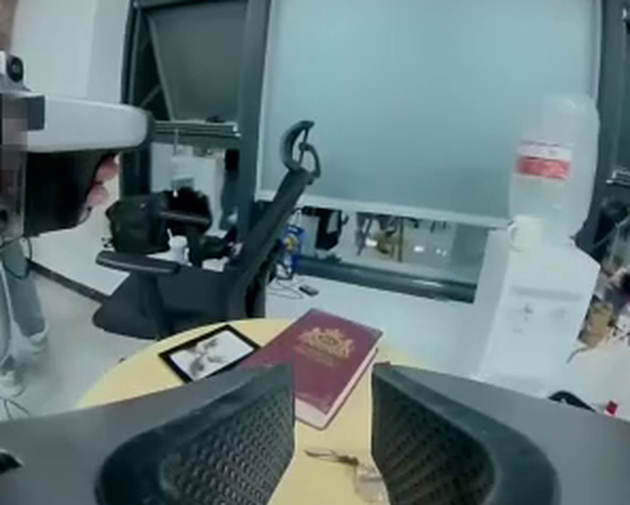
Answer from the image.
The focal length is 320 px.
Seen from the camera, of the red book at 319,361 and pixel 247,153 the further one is pixel 247,153.
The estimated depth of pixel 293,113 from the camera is 5.0 ft.
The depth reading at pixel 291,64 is 4.7 ft.
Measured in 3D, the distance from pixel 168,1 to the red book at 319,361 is 6.6 ft.
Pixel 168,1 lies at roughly 4.6 ft from the camera.
